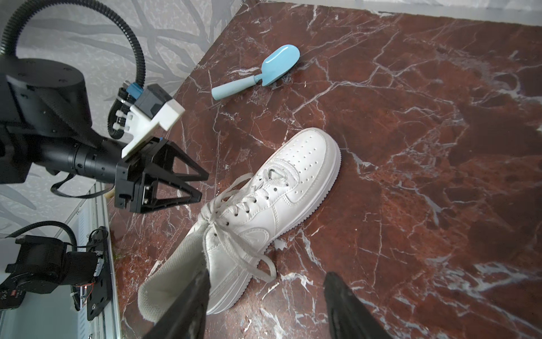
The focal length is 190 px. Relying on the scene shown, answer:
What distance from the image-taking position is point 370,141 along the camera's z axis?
25.4 centimetres

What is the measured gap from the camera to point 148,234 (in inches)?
16.48

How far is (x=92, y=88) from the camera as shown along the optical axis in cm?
52.9

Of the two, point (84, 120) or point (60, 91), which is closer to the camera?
point (60, 91)

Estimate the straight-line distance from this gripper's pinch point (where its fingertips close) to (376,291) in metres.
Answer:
0.172

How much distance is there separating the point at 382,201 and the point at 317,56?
0.268 m

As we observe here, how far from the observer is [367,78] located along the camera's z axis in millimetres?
288

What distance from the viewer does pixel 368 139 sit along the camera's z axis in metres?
0.256

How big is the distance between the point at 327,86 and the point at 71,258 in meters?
0.606

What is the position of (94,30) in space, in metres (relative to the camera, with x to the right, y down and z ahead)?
(-0.423, -0.328, 0.477)

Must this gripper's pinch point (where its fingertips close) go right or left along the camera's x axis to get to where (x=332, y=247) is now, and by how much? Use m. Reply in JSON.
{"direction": "right", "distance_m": 0.085}

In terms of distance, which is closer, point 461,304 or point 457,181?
point 461,304

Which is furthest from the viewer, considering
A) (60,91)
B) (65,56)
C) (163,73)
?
(163,73)

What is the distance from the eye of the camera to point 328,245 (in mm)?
236

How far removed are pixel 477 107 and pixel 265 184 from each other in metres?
0.247

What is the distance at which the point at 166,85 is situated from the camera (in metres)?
0.626

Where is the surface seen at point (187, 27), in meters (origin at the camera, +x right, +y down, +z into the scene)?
(-0.233, -0.407, 0.578)

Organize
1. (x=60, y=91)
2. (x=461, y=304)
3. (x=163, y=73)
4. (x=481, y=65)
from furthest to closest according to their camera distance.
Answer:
1. (x=163, y=73)
2. (x=481, y=65)
3. (x=60, y=91)
4. (x=461, y=304)

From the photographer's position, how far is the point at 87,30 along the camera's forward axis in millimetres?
470

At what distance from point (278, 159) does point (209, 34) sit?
1.920 feet

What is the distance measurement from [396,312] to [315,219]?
114mm

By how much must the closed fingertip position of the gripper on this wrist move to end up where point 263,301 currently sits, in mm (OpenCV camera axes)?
(0, 110, 157)

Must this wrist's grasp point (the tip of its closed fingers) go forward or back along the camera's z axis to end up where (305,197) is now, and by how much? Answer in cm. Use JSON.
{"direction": "forward", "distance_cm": 13.0}

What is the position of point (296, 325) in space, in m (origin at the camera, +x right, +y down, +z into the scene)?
(0.038, 0.170, 0.224)

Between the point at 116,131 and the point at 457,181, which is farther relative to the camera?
the point at 116,131

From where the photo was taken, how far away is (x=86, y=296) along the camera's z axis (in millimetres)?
435

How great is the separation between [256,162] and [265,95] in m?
0.138
